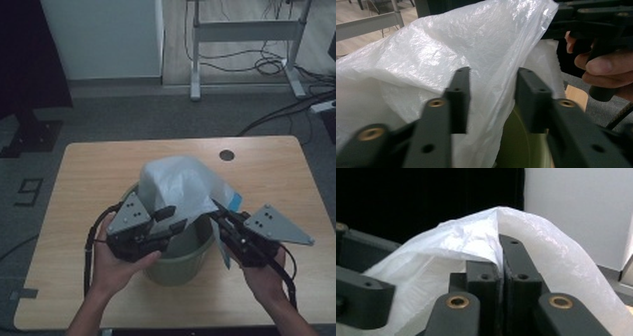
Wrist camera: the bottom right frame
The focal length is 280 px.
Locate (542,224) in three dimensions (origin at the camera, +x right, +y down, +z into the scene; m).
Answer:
(0.029, -0.014, 0.142)

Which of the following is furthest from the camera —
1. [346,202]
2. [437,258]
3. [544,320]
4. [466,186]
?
[466,186]

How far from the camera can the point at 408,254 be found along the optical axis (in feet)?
0.386

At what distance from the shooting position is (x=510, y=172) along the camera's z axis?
1585 millimetres

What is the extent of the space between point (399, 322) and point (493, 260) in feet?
0.177

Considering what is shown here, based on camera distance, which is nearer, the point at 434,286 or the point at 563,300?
the point at 563,300

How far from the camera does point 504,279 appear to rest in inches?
3.44

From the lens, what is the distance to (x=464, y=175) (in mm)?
1553

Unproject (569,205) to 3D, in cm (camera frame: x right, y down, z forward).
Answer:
(55.5, -31.0, 183.9)

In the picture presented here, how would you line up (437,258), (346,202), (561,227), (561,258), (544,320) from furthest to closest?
(561,227) → (346,202) → (561,258) → (437,258) → (544,320)

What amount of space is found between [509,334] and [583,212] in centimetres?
186.6

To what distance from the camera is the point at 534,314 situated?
0.247 ft

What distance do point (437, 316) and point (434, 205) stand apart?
1636 millimetres

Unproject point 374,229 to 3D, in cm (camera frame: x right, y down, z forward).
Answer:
(-55.5, -11.4, 134.8)

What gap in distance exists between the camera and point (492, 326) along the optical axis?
83 mm

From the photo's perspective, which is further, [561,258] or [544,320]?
[561,258]

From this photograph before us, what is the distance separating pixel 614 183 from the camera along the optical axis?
166.0 centimetres

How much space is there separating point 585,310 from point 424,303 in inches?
2.69

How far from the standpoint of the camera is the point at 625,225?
5.650ft

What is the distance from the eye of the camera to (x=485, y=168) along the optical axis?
63.03 inches

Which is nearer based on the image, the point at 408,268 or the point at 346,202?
the point at 408,268

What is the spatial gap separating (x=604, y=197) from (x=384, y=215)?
130.0 centimetres

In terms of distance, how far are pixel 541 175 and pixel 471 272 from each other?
1885 millimetres
